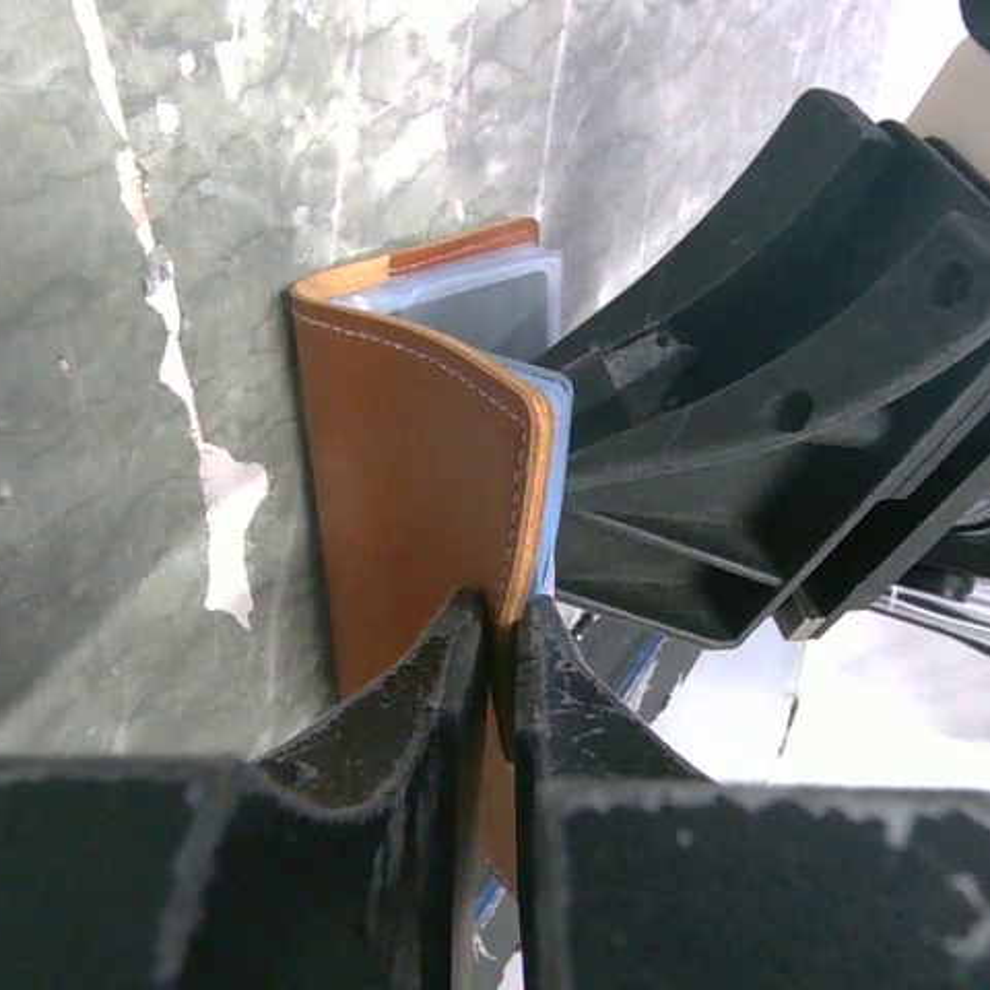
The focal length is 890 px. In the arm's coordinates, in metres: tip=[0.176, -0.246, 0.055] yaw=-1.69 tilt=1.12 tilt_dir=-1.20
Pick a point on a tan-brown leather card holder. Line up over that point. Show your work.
Tan-brown leather card holder: at (432, 432)
Going straight down, the gripper lands at: (386, 567)
Offset right in the picture ≈ 0.000 m
Offset up in the picture ≈ 0.028 m
Picture right, in the arm's axes = (cos(yaw), sin(yaw)) = (cos(-1.69), sin(-1.69)) = (-0.119, -0.993)
Picture up, in the arm's axes = (-sin(yaw), cos(yaw)) = (0.993, -0.119)
Move = offset right × picture right + offset up × picture up = 0.000 × (-0.119, -0.993) + 0.028 × (0.993, -0.119) = (0.028, -0.003) m
New position = tip + move = (0.176, -0.246) + (0.028, -0.003) = (0.204, -0.249) m
Distance to move = √(0.028² + (-0.003)²) = 0.028 m
Lined up before moving (within 0.02 m)? 0.028 ≥ 0.02, so no
